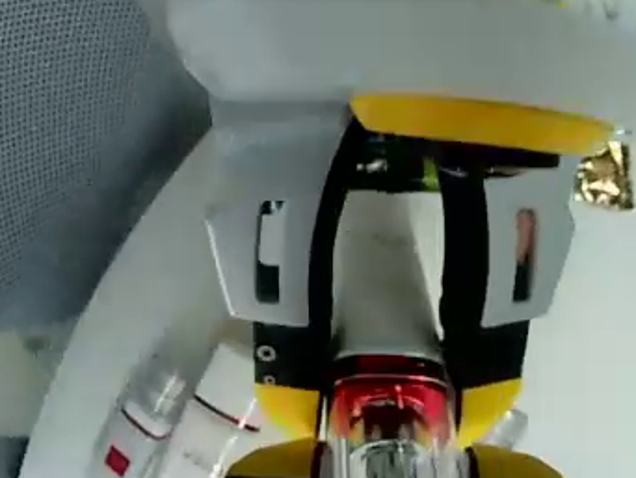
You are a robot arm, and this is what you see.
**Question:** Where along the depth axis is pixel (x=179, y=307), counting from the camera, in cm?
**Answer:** Close to 22 centimeters.

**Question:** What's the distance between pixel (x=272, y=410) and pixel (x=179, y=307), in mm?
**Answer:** They're about 127 millimeters apart.

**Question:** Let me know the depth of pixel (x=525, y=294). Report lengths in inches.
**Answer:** Looks like 4 inches.

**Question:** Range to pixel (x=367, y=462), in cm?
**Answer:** 9 centimeters.

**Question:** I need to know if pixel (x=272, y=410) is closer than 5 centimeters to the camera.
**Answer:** No

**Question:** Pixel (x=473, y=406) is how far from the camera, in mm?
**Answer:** Estimated at 113 millimeters.

